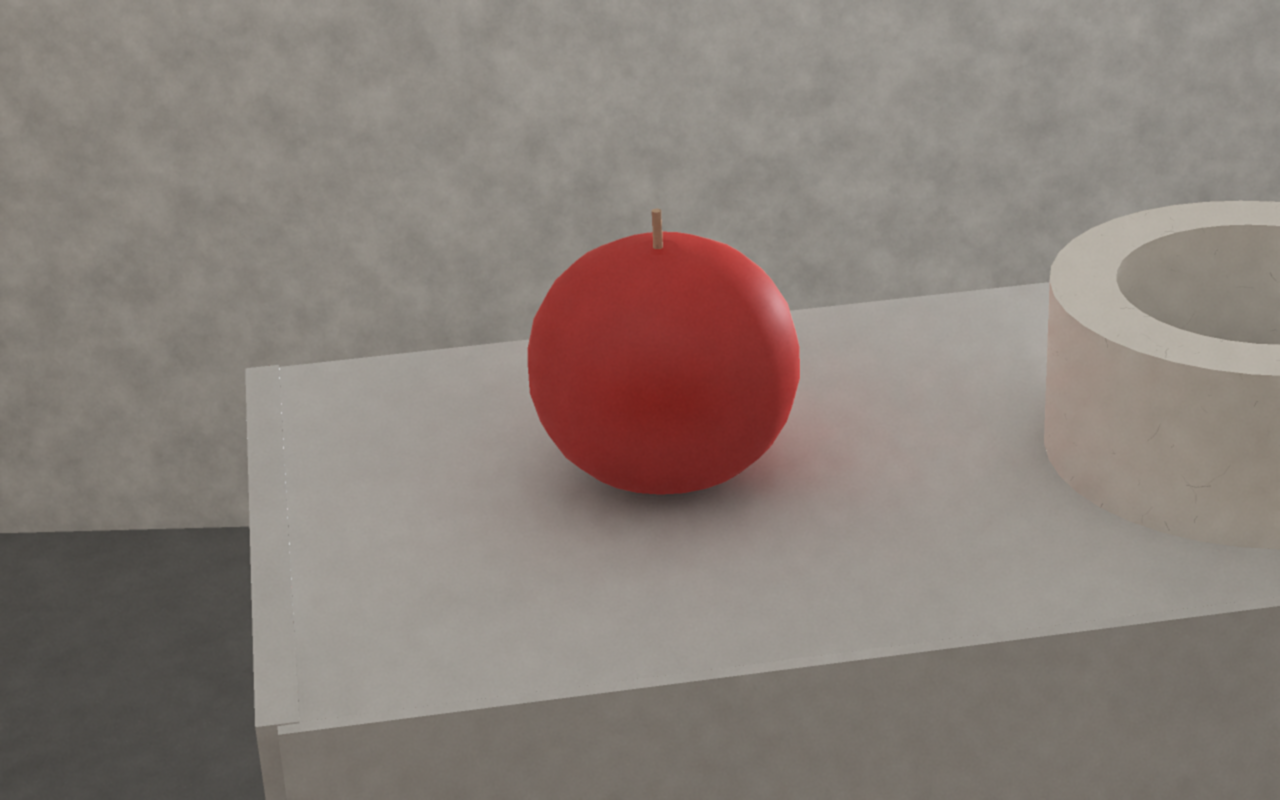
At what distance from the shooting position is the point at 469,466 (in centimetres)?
64.9

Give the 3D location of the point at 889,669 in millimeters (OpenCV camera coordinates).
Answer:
(58, 63, 558)

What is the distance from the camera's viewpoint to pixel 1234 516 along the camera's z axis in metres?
0.59

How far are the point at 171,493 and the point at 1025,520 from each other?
111.56 inches

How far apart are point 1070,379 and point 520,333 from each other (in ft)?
8.58

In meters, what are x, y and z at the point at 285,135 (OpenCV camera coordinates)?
(-0.460, -0.344, 3.091)

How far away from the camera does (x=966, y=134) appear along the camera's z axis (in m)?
3.07

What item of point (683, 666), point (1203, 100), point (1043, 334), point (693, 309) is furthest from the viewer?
point (1203, 100)

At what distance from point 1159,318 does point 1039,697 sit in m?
0.14

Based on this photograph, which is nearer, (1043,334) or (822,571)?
(822,571)

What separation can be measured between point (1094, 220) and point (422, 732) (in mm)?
2668

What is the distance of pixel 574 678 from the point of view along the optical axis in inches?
21.81

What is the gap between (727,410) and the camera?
23.47 inches

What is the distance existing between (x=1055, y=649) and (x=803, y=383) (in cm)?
14.7

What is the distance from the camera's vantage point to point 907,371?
689mm

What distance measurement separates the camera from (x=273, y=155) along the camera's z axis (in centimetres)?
310.4

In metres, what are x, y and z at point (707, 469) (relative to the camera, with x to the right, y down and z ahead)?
(0.017, 0.018, 0.606)

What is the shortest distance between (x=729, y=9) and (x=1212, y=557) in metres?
2.47

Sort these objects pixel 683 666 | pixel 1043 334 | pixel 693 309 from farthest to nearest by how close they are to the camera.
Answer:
pixel 1043 334 > pixel 693 309 > pixel 683 666

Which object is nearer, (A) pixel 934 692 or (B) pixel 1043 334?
(A) pixel 934 692

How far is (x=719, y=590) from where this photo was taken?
1.922 feet

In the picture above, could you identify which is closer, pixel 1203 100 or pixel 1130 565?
pixel 1130 565

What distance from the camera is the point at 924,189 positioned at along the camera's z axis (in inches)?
122.12
